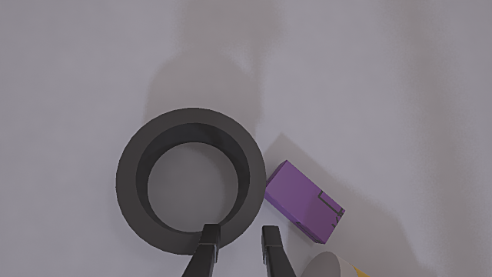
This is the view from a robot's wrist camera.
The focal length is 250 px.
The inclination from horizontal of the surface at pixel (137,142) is 0°.
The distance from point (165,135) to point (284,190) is 10 cm.
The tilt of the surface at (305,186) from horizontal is 0°.
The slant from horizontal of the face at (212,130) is 90°.
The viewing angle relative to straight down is 22°.
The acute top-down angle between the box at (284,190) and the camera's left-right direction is 40°.
